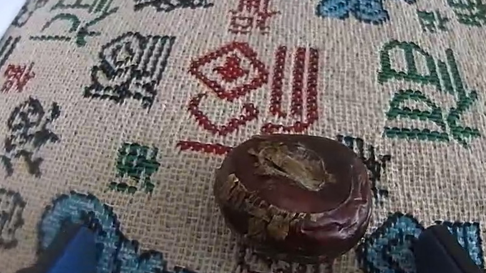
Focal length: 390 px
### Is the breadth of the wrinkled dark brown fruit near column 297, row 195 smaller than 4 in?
Yes.

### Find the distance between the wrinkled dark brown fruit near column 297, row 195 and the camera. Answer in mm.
About 95 mm.

